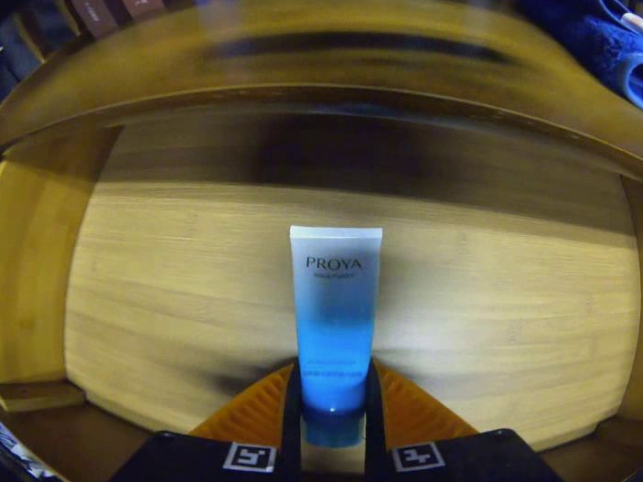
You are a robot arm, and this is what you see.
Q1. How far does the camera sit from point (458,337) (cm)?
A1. ~14.9 cm

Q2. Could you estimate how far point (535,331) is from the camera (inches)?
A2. ~5.7 in

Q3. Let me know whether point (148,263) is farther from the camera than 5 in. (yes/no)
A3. yes

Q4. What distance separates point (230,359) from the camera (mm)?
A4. ~158 mm

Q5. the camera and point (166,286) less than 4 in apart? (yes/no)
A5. no

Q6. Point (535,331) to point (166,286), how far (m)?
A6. ~0.240 m

